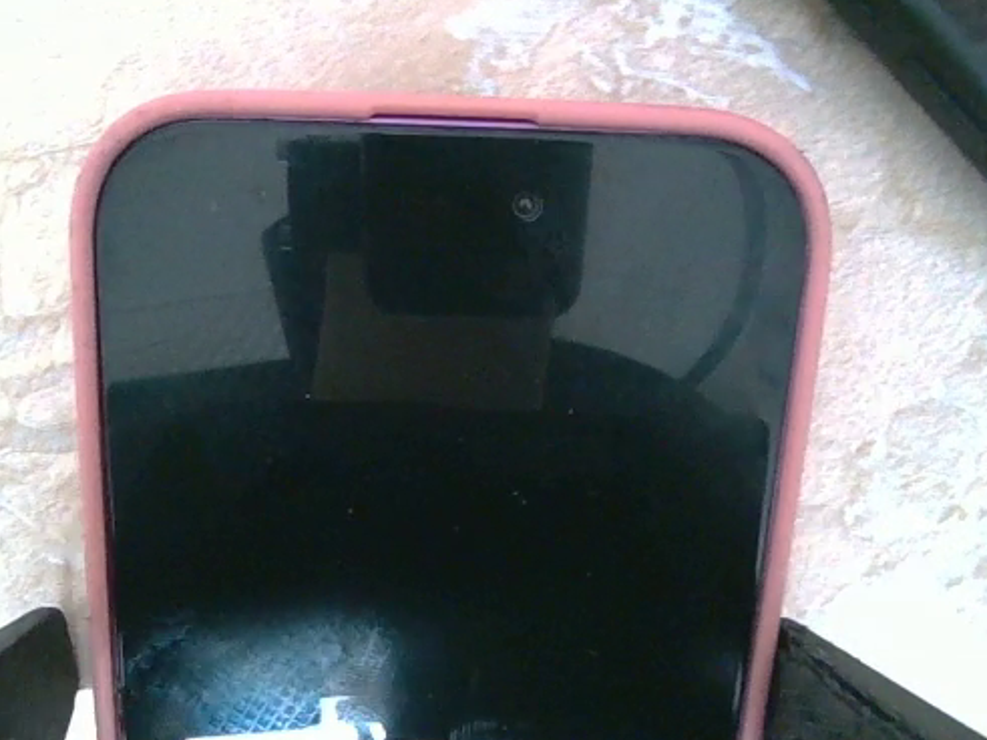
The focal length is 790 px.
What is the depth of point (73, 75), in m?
0.083
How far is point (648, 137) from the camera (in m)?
0.074
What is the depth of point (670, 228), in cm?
7.6
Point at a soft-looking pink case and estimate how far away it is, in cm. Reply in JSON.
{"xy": [252, 105], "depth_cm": 7.4}
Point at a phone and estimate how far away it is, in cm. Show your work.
Position in the image: (443, 373)
Edge pixels: (83, 483), (797, 483)
Apparent span = 797 - 83 = 714 px
Physical span: about 7.4 cm
Depth = focal length * physical span / apparent span = 790 * 7.4 / 714 = 8.2 cm
